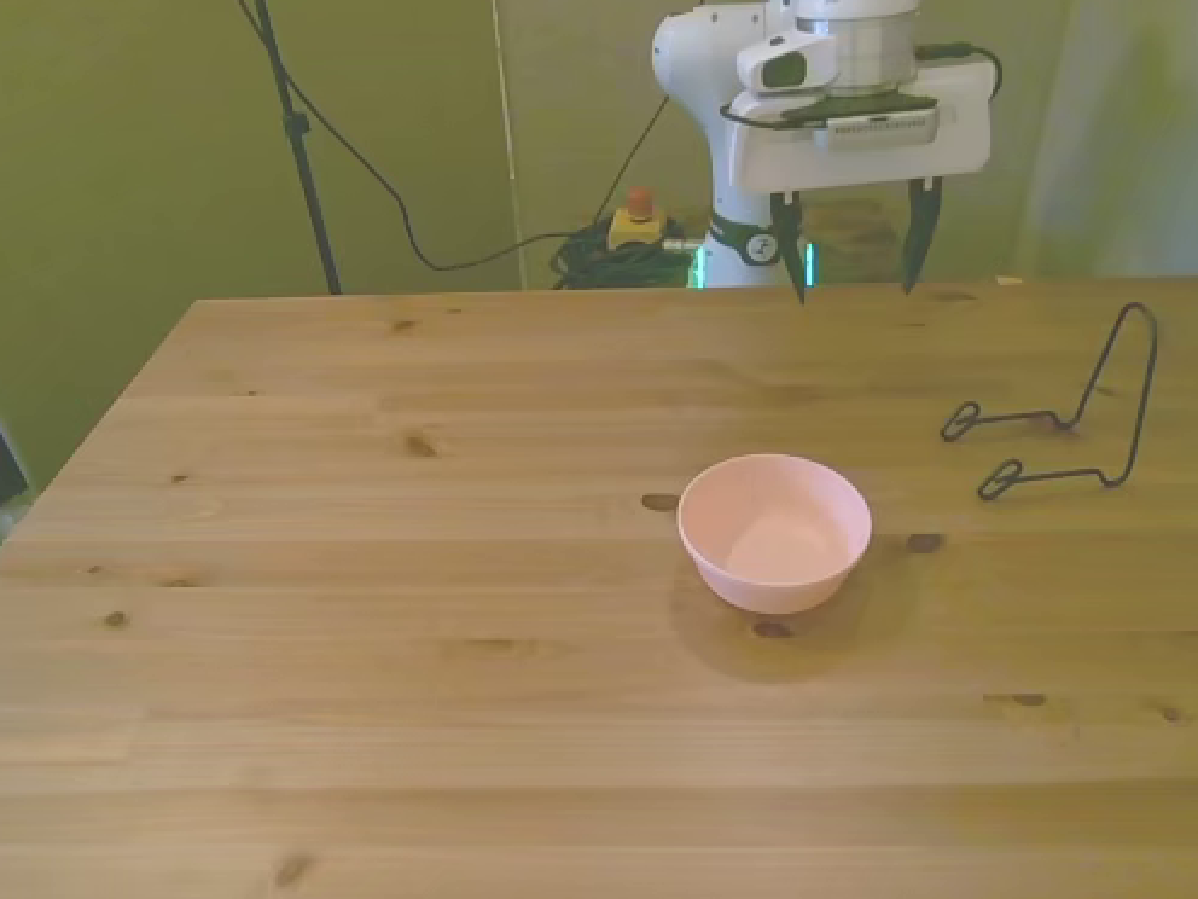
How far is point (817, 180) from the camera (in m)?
0.720
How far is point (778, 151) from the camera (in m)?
0.711
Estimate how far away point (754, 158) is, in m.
0.713
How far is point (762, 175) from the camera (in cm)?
71.9
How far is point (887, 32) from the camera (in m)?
0.649
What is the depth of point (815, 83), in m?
0.670
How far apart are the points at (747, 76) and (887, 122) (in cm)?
11.3
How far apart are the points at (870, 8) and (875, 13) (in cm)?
0.5
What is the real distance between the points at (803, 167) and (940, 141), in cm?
10.2
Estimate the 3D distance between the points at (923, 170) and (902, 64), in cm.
8.9
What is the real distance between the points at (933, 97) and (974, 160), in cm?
5.9
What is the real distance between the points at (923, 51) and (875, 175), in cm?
9.2
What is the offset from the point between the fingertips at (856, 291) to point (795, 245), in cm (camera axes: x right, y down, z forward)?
-5.5, -3.4, -3.0
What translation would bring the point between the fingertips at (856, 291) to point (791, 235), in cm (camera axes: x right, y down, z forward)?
-5.9, -4.1, -3.3
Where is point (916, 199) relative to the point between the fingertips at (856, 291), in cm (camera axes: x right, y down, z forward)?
3.5, -6.7, -4.7
